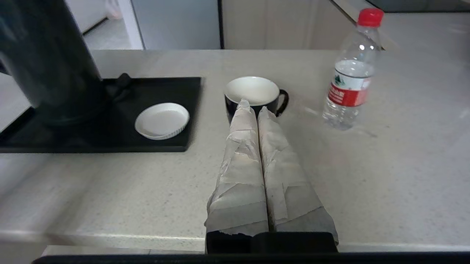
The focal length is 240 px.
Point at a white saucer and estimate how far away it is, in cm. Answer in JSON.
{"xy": [162, 120], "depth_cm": 47.3}
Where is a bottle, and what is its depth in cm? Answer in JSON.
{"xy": [361, 47], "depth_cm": 35.8}
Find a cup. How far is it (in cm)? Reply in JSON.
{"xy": [255, 89], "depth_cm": 43.8}
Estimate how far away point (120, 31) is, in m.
2.79
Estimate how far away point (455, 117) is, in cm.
47.1
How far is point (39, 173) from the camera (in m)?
0.38
